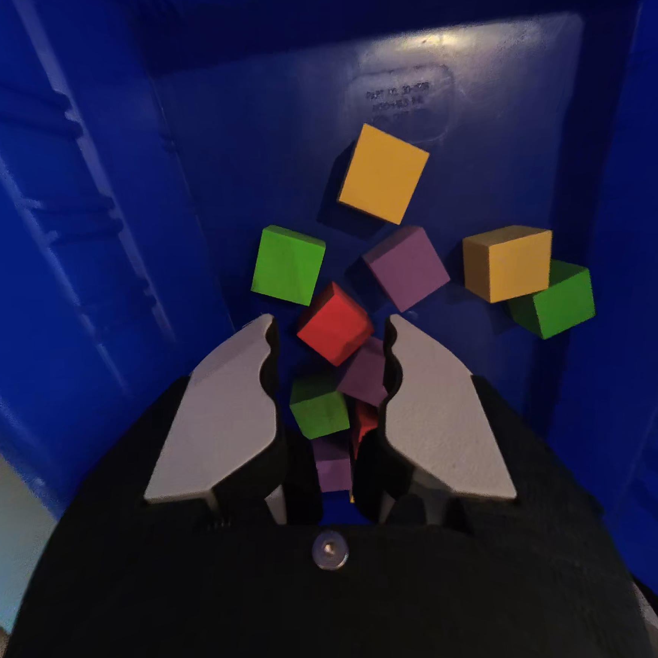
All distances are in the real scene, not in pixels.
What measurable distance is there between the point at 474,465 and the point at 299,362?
113 millimetres

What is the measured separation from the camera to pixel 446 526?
0.208ft

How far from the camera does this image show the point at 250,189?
13.4cm

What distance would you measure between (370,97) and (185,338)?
0.388 ft

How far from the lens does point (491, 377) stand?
6.99 inches

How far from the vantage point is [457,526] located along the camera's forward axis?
0.195 ft

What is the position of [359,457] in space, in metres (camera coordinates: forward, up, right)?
(0.135, -0.059, 0.014)

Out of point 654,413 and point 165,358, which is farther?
point 654,413

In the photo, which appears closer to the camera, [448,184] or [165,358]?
[165,358]

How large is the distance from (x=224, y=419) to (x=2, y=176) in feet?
0.22

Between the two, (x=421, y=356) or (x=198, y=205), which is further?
(x=198, y=205)

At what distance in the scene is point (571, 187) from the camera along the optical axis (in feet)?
0.46

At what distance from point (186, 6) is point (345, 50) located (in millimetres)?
56

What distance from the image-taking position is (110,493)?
6.1cm

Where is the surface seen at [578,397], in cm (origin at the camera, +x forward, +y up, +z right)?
(17.0, -4.0, 14.3)

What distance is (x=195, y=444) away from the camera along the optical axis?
0.07 meters

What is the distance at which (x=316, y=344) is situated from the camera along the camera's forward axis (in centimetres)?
13.5

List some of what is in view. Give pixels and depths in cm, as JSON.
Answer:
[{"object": "yellow-orange cube", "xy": [382, 173], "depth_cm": 11.0}, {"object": "green cube", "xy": [318, 411], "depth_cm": 15.0}, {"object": "dark purple cube", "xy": [364, 374], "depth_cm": 14.3}, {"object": "deep blue plastic bin", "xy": [89, 253], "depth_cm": 7.8}, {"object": "lighter purple cube", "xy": [407, 272], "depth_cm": 12.5}, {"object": "small red cube", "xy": [333, 325], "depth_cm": 13.2}]
